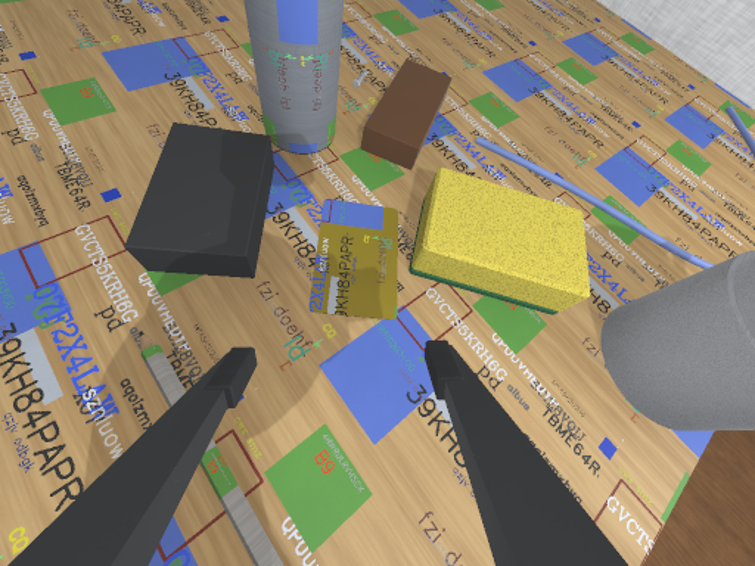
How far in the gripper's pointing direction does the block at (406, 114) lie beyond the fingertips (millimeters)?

186

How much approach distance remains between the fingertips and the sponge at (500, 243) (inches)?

4

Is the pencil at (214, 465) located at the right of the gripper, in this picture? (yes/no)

No.

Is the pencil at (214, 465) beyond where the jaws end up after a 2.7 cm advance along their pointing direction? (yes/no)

No.

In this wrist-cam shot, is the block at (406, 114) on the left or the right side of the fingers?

right

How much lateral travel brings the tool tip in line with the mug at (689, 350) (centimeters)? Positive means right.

+17

